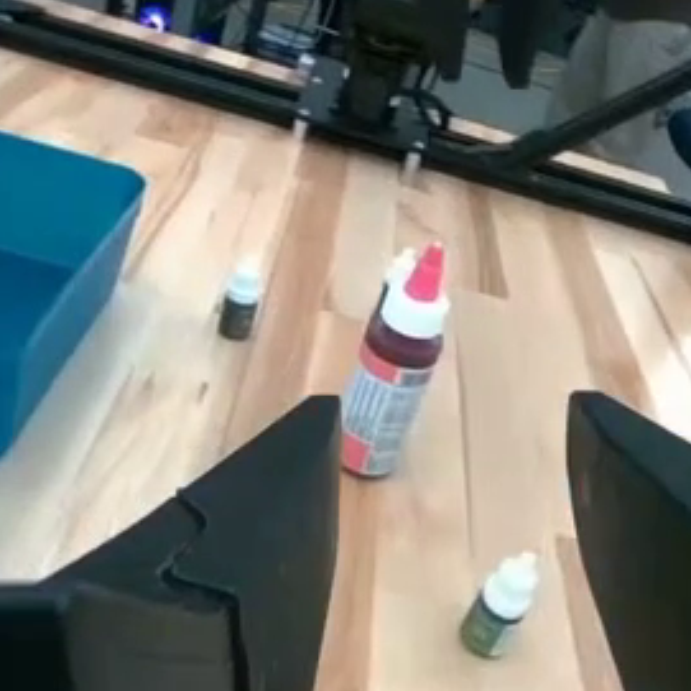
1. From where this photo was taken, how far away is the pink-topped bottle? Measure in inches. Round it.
roughly 14 inches
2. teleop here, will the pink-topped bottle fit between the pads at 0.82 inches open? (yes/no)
no
